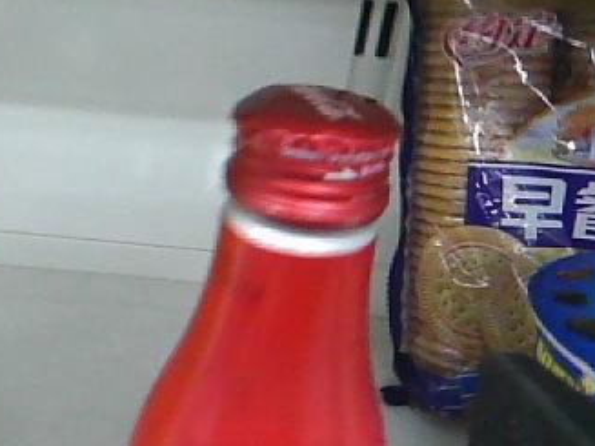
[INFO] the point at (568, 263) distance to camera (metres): 0.329
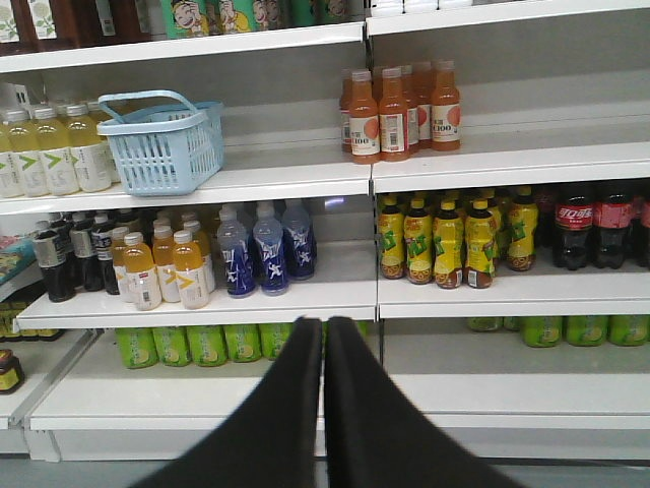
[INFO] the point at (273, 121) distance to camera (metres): 1.356
